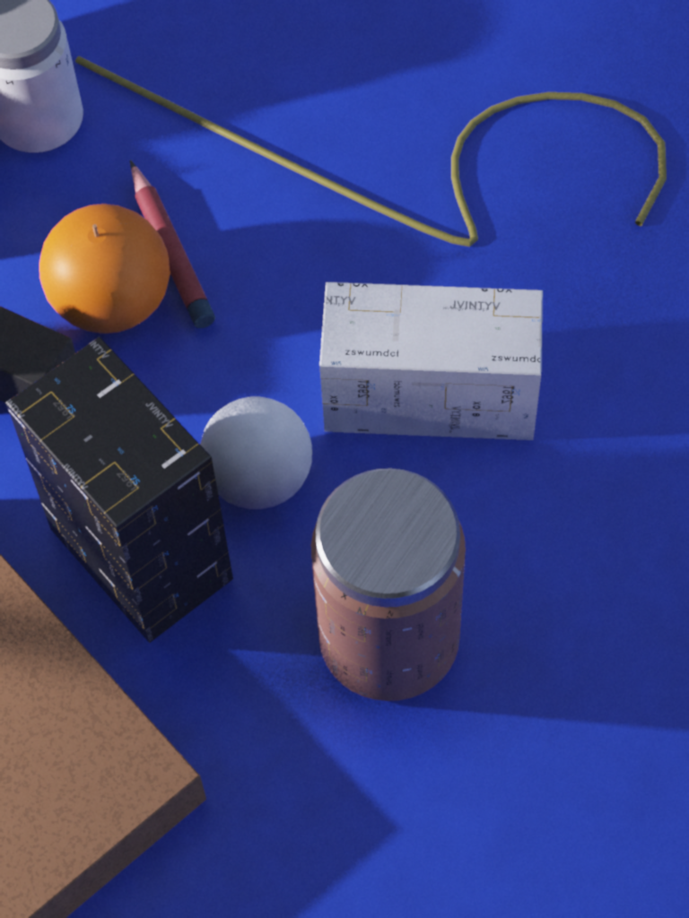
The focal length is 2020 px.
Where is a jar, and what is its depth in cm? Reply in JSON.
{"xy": [388, 584], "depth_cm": 103.2}
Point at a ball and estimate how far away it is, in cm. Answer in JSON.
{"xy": [257, 452], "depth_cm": 116.2}
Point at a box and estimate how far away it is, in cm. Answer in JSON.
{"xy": [124, 487], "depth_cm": 104.8}
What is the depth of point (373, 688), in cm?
113.5
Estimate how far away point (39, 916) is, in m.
1.07
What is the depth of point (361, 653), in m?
1.09
